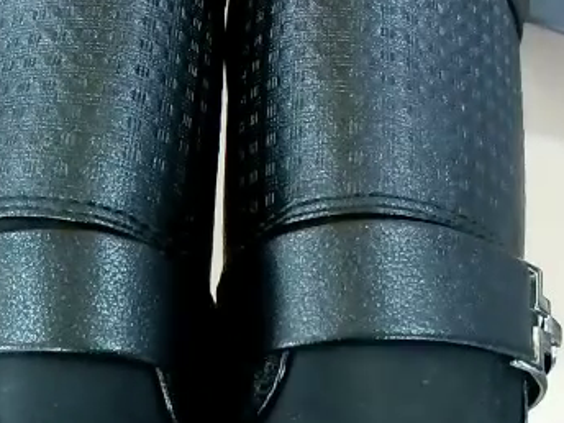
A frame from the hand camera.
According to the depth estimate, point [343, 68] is 4 inches from the camera.
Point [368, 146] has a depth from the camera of 4 inches.
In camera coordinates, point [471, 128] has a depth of 4 inches.
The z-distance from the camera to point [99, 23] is 4 inches.
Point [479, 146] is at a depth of 4 inches.
